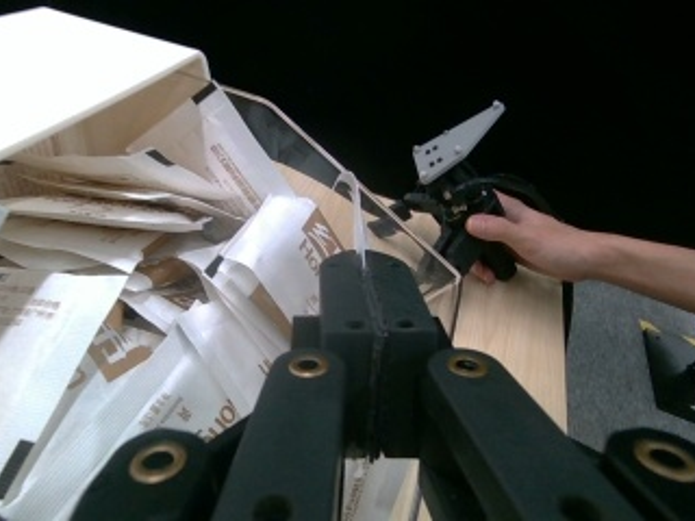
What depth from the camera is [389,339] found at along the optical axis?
0.266ft

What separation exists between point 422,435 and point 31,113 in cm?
10.9

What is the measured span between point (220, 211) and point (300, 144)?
0.035 m

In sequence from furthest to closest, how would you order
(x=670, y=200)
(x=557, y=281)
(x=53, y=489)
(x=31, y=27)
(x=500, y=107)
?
1. (x=670, y=200)
2. (x=557, y=281)
3. (x=500, y=107)
4. (x=31, y=27)
5. (x=53, y=489)

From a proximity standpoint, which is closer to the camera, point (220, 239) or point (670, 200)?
point (220, 239)

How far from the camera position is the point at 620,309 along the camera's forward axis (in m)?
1.645

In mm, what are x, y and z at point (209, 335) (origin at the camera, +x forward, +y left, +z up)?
(121, 36, -20)

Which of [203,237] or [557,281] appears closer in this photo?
[203,237]

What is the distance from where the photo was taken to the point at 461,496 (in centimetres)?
6.9

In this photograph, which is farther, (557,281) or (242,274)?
(557,281)

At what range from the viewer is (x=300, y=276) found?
0.462ft

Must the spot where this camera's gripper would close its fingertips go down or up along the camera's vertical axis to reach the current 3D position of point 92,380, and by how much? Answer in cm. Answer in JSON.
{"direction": "down", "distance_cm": 1.8}

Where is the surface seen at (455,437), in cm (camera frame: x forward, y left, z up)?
(6.4, -1.4, -2.4)

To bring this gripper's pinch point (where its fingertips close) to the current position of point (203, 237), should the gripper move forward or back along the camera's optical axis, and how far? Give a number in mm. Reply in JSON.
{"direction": "forward", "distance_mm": 30}

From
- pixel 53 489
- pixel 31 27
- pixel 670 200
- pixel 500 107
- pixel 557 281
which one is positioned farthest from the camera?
pixel 670 200

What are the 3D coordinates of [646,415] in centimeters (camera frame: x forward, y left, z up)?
(130.9, -79.5, -41.5)

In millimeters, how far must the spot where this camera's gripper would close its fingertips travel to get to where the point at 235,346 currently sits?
37

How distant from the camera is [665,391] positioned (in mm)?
1355

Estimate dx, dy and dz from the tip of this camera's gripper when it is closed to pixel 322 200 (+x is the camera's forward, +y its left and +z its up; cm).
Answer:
(5.2, 1.1, 2.8)

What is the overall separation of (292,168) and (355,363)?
0.321 ft

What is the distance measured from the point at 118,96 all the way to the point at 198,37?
29.39 inches

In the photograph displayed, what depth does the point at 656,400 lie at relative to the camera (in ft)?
4.442

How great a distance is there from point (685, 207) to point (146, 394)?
0.692 meters

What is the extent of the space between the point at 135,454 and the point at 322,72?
0.700 metres

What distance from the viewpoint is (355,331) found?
8.1cm

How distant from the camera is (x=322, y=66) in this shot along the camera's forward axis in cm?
68.3

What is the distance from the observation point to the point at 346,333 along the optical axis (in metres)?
0.081
